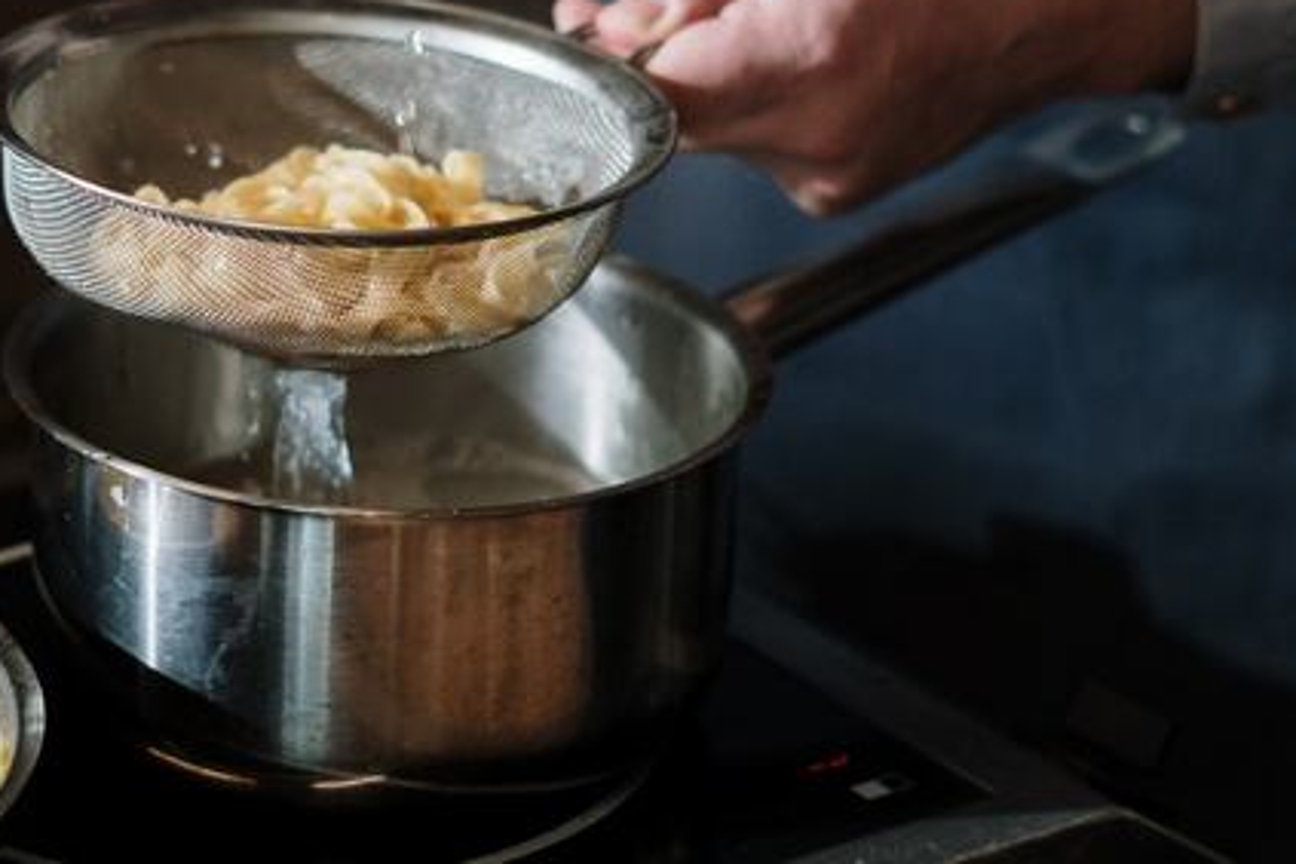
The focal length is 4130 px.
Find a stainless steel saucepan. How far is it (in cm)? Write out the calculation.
Pixel: (448, 510)
Opposite edges: (81, 638), (1174, 142)
Apparent size = sqrt((1174 - 81)**2 + (638 - 142)**2) = 1200 px
Physical size ~ 27.2 cm
Distance from the camera = focal length * physical size / apparent size = 4130 * 27.2 / 1200 = 93.6 cm
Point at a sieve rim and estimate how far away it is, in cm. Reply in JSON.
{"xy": [323, 4], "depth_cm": 103.0}
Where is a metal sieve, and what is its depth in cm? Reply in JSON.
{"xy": [310, 93], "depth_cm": 104.4}
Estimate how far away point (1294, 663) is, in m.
1.21
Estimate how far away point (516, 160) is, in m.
1.03
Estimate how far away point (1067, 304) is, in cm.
122.6
